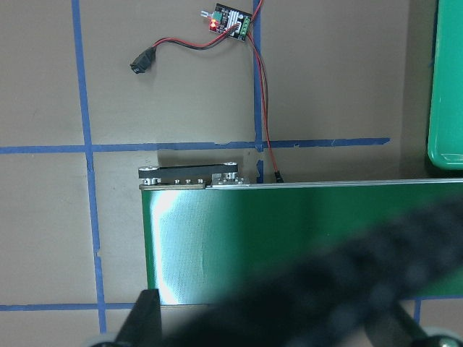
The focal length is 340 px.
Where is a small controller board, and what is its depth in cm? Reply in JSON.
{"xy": [226, 16], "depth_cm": 44.2}
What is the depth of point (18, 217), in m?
0.489
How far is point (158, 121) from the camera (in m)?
0.470
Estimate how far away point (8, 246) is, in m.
0.495
